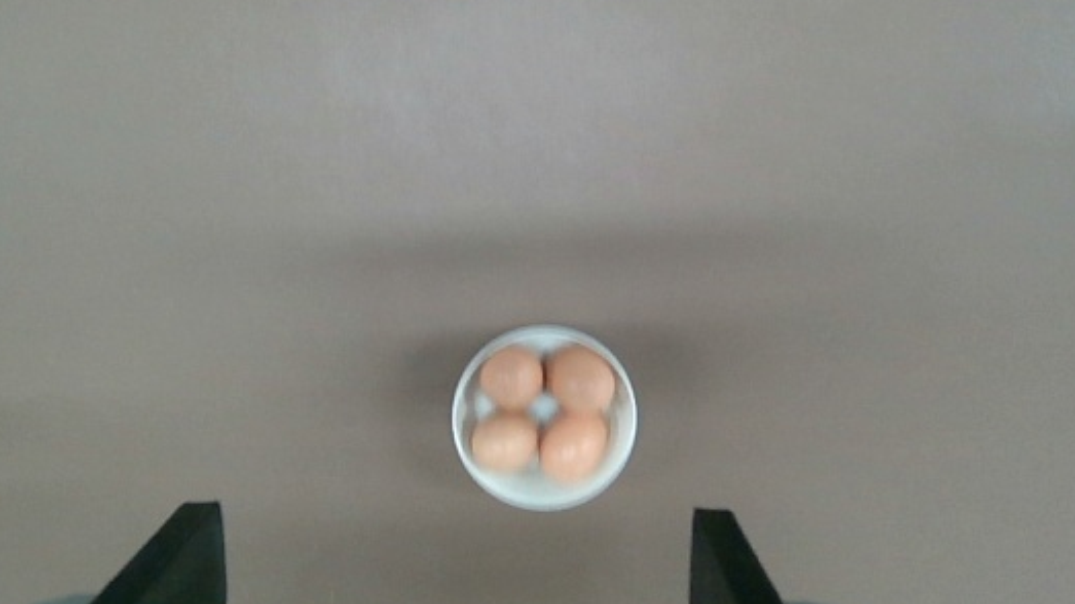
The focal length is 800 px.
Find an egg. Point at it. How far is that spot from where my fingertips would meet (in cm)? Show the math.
Where the fingertips would meet: at (464, 524), depth: about 16.4 cm
Egg: at (582, 381), depth: about 51.3 cm
Forward = object depth - fingertip depth = 51.3 - 16.4 = 34.9 cm
Right of the fingertips: about 5.3 cm
Down from the fingertips: about 3.4 cm
Straight-line distance = sqrt(forward^2 + right^2 + down^2) = sqrt(34.9^2 + 5.3^2 + 3.4^2) = 35.5 cm
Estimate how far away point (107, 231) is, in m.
0.544
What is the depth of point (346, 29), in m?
0.532
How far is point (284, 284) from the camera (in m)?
0.551
